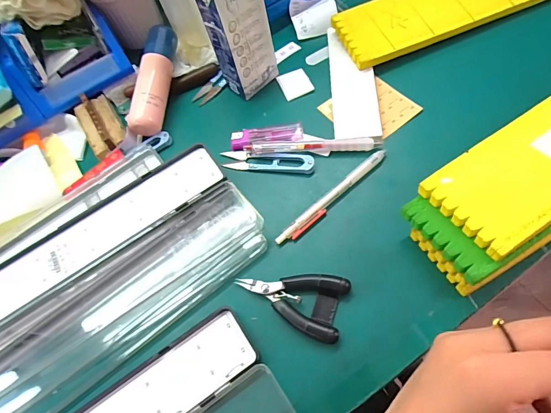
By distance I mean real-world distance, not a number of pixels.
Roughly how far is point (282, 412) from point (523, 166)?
0.265 metres

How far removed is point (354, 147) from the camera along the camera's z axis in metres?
0.372

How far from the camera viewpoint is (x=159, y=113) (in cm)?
41.9

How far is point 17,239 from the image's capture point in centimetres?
37.2

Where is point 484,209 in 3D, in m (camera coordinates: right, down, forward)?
(0.157, 0.002, 0.273)

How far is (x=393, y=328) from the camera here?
0.970 ft

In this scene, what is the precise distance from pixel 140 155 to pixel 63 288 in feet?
0.516

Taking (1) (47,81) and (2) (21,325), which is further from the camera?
(1) (47,81)

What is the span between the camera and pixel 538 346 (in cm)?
18.8

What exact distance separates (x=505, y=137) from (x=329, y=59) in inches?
8.56

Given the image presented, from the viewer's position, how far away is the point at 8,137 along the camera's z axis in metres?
0.447

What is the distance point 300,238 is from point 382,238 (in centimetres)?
7.5

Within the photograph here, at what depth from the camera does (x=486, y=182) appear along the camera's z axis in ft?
0.924

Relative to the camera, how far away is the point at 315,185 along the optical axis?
0.367 m

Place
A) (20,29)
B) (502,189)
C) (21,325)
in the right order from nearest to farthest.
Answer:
1. (502,189)
2. (21,325)
3. (20,29)

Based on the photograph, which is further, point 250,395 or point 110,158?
point 110,158

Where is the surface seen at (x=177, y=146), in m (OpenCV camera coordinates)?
(-0.113, -0.069, 0.421)

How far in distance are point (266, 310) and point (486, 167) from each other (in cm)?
21.4

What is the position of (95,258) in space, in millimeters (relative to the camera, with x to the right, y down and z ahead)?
(-168, 48, 338)

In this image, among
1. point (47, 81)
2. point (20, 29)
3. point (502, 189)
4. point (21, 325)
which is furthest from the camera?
point (47, 81)

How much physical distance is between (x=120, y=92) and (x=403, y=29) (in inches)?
13.87

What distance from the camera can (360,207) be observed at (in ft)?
1.137

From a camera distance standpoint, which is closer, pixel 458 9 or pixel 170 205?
pixel 170 205
